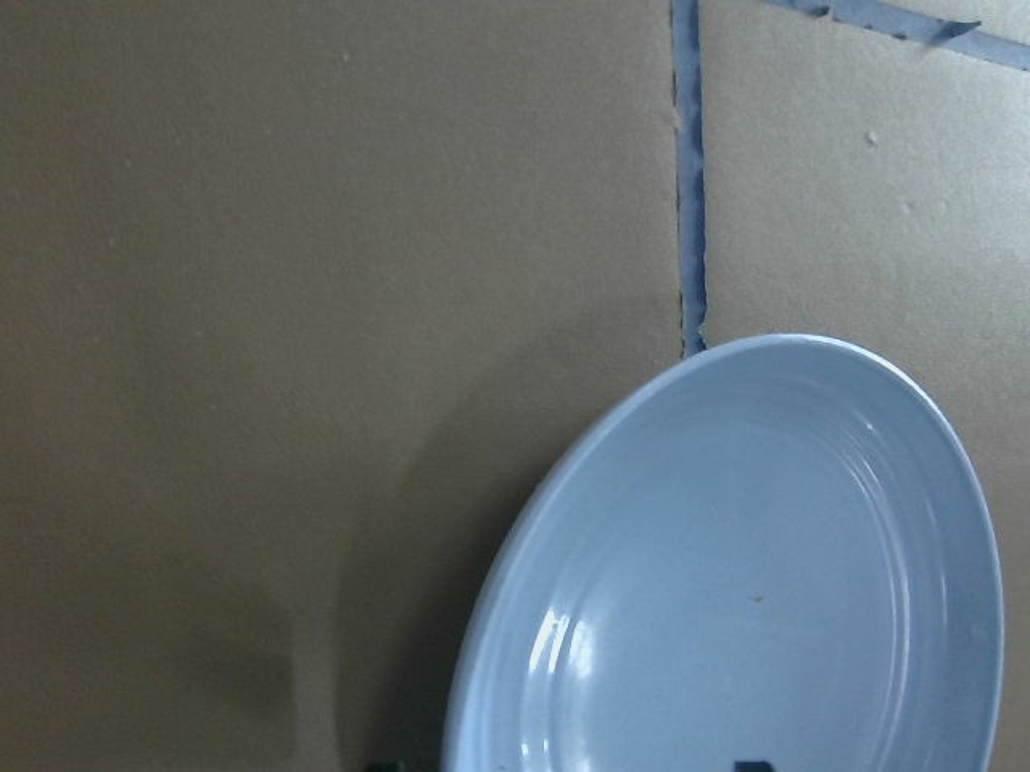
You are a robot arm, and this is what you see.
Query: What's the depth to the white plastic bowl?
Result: 8.8 in
